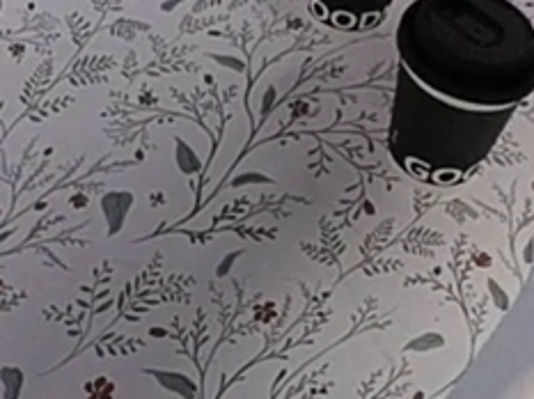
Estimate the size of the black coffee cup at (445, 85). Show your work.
Actual size ≈ 12.0 cm
Opposite edges: (395, 157), (504, 1)
Apparent size = sqrt((504 - 395)^2 + (157 - 1)^2) = 190 px
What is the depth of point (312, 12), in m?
0.590
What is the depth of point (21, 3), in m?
0.595
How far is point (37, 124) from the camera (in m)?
0.517
